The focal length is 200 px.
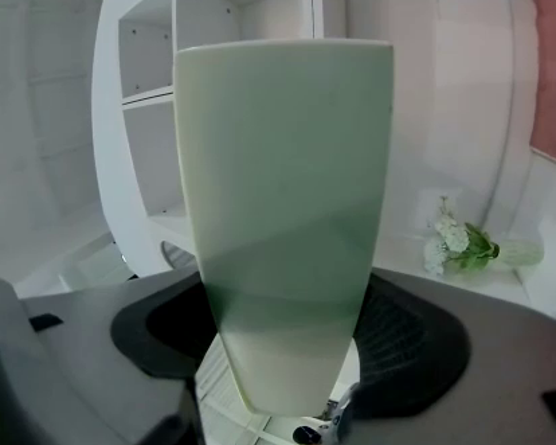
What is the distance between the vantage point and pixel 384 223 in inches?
22.00

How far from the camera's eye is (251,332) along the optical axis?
3.58 inches

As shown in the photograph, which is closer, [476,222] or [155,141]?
[476,222]

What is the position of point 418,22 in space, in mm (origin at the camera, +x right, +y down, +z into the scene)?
(318, -425, 251)

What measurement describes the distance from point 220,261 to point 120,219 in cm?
217.2

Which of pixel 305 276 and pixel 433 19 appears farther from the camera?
pixel 433 19

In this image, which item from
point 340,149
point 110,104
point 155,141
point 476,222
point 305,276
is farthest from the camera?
point 110,104

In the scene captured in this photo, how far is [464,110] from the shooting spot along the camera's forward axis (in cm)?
31.3

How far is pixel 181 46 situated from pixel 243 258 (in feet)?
1.622

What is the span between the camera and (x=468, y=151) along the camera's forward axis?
1.162ft

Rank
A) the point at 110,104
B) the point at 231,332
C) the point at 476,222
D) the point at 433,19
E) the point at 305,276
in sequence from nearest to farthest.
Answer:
the point at 305,276 → the point at 231,332 → the point at 433,19 → the point at 476,222 → the point at 110,104

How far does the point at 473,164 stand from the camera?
1.189 feet

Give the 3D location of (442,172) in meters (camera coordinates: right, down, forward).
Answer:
(0.412, -0.104, 0.412)

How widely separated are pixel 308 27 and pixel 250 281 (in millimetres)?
322

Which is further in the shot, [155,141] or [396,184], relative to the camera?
[155,141]

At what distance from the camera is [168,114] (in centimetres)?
63.5

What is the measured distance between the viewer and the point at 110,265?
3.338 metres

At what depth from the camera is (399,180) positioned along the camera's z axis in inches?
18.77

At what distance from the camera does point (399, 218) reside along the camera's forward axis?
53.1cm

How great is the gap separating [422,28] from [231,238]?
571mm

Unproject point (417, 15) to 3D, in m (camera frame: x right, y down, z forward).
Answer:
(0.315, -0.440, 0.243)

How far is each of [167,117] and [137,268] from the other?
2092 millimetres

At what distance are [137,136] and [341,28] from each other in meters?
0.685
